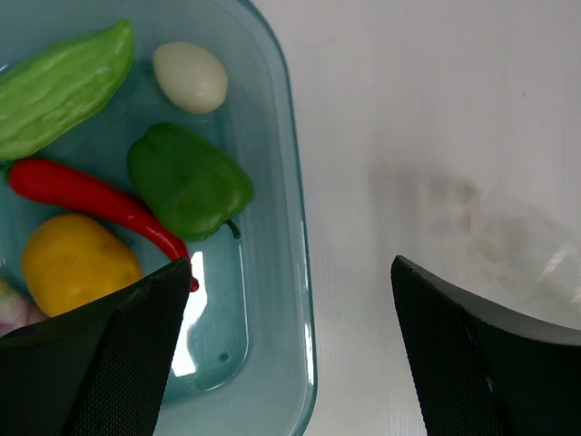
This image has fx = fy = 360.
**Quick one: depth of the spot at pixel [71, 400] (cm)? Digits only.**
6.9

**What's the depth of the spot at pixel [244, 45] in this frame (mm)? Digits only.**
314

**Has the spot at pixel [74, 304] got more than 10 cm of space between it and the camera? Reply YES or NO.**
YES

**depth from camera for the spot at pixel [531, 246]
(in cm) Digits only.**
44.1

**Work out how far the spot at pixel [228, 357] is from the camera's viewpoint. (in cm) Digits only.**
33.0

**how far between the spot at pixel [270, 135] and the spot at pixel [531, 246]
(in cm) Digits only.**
36.2

